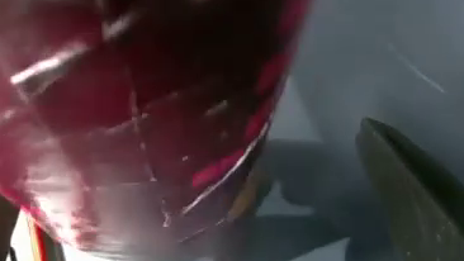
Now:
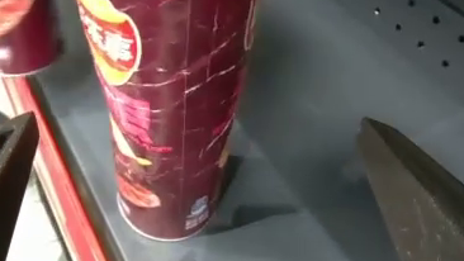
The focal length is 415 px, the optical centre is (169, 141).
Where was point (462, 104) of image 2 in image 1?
out of view
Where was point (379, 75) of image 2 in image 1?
out of view
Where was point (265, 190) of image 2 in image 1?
[322, 213]
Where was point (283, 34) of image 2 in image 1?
out of view
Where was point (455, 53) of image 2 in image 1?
out of view
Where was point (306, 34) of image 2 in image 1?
out of view
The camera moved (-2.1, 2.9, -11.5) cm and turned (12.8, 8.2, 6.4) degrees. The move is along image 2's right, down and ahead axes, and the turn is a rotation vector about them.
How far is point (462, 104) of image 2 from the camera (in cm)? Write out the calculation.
Same point in image 1: out of view, so can't triangulate
Estimated depth ≈ 32.8 cm
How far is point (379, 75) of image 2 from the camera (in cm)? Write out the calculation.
Same point in image 1: out of view, so can't triangulate
Estimated depth ≈ 34.7 cm
